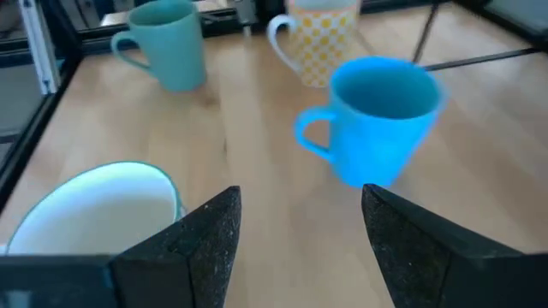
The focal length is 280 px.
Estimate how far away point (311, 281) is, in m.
0.218
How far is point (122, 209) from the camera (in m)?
0.165
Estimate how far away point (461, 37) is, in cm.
45.3
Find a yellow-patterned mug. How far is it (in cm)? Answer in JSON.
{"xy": [320, 26], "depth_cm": 31.3}
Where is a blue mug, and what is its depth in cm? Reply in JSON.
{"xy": [370, 103], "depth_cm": 27.4}
